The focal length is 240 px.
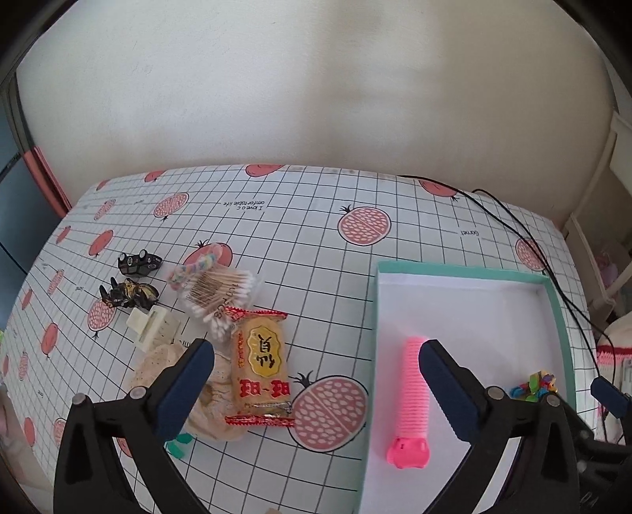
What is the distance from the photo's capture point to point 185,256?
0.285 m

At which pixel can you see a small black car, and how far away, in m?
(138, 263), 0.250 m

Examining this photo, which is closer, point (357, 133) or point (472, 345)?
point (472, 345)

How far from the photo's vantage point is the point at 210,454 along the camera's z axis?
153 millimetres

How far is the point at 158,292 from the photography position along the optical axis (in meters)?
0.255

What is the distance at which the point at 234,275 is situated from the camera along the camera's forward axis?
9.03 inches

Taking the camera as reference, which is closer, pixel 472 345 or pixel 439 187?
pixel 472 345

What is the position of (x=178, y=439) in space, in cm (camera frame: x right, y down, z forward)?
(-12.6, 15.6, 15.8)

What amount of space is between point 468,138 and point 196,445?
21.81 inches

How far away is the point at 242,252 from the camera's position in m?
0.281

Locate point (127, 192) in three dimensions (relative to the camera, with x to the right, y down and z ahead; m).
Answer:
(-0.443, -0.187, 0.425)

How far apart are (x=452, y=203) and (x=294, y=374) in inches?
12.27

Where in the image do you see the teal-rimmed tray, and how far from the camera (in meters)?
(454, 270), 0.215 meters

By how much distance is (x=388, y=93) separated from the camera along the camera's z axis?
30.1cm

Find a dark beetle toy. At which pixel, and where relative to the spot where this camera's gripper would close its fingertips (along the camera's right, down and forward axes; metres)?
(128, 295), offset (-0.218, -0.007, 0.092)

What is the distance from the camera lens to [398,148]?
1.225ft

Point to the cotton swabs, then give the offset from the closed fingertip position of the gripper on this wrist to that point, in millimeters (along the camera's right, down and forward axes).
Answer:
(221,293), offset (-86, -15, 83)

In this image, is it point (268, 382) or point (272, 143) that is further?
point (272, 143)

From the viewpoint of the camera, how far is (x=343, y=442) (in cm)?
15.9

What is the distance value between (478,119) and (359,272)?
33.8cm

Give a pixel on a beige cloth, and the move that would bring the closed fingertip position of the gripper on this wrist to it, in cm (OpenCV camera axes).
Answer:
(153, 364), offset (-15.0, 5.2, 4.6)

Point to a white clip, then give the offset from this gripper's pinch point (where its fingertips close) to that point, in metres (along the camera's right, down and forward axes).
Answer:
(152, 322), offset (-0.167, 0.018, 0.075)

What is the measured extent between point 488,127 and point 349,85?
0.246 m
